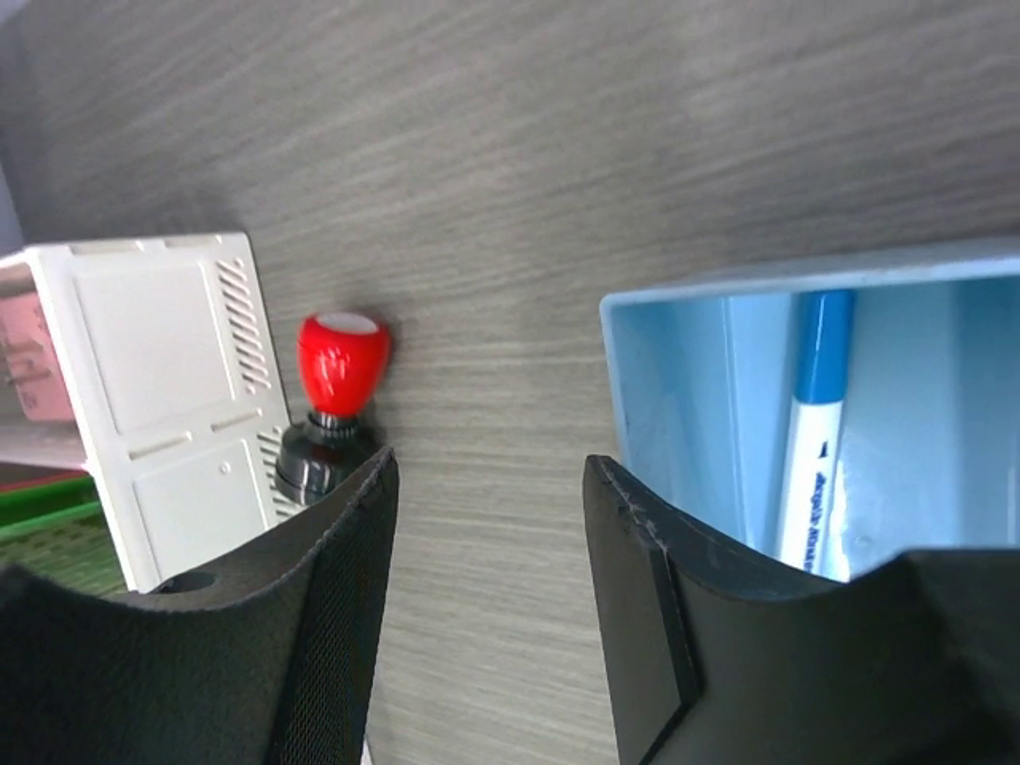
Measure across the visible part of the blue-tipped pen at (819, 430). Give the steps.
Physical size ~ 1.3 cm
Opposite edges: (789, 427), (839, 432)
Apparent size = sqrt((839 - 789)**2 + (432 - 427)**2) = 50 px
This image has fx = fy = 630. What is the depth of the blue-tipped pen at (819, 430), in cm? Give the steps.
Depth = focal length * physical size / apparent size = 630 * 1.3 / 50 = 16.4 cm
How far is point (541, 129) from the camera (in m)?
0.202
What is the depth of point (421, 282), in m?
0.243
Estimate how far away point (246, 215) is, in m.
0.286
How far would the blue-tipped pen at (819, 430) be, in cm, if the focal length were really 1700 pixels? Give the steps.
Depth = focal length * physical size / apparent size = 1700 * 1.3 / 50 = 44.2 cm
